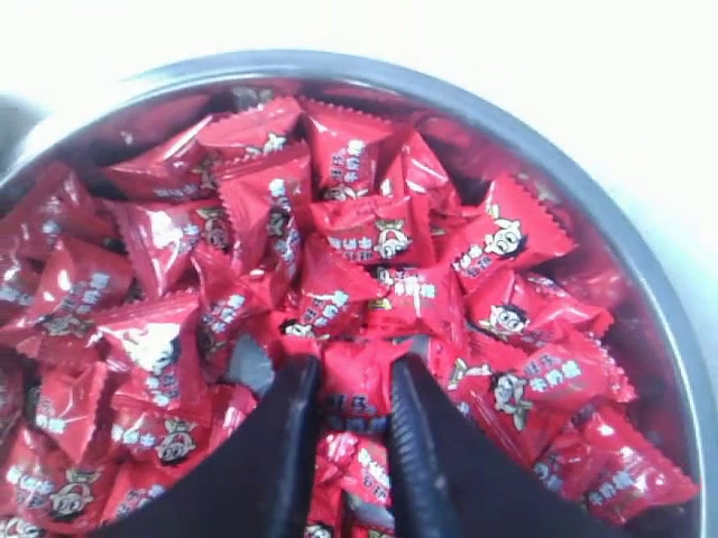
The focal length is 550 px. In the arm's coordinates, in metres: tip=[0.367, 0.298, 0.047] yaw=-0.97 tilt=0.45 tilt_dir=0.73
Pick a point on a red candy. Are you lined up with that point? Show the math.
Red candy: at (68, 400)
Where the gripper would land: (362, 364)
Gap right in the picture ≈ -0.087 m
Gap up in the picture ≈ -0.011 m
Picture right, in the arm's axes = (cos(yaw), sin(yaw)) = (cos(-0.97), sin(-0.97)) = (0.565, -0.825)
Picture up, in the arm's axes = (-sin(yaw), cos(yaw)) = (0.825, 0.565)
Move = gap right · picture right + gap up · picture up = -0.087 · (0.565, -0.825) + (-0.011) · (0.825, 0.565) = (-0.058, 0.066) m
New position = tip + move = (0.367, 0.298) + (-0.058, 0.066) = (0.309, 0.364) m
Length of the move = √((-0.058)² + 0.066²) = 0.088 m
Lined up (within 0.02 m)? 0.088 ≥ 0.02, so no
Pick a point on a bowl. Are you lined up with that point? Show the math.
Bowl: at (614, 271)
Where the gripper would land: (362, 364)
Gap right in the picture ≈ 0.071 m
Gap up in the picture ≈ 0.029 m
Picture right, in the arm's axes = (cos(yaw), sin(yaw)) = (cos(-0.97), sin(-0.97)) = (0.565, -0.825)
Picture up, in the arm's axes = (-sin(yaw), cos(yaw)) = (0.825, 0.565)
Move = gap right · picture right + gap up · picture up = 0.071 · (0.565, -0.825) + 0.029 · (0.825, 0.565) = (0.064, -0.042) m
New position = tip + move = (0.367, 0.298) + (0.064, -0.042) = (0.431, 0.256) m
Length of the move = √(0.064² + (-0.042)²) = 0.077 m
Lined up (within 0.02 m)? 0.077 ≥ 0.02, so no
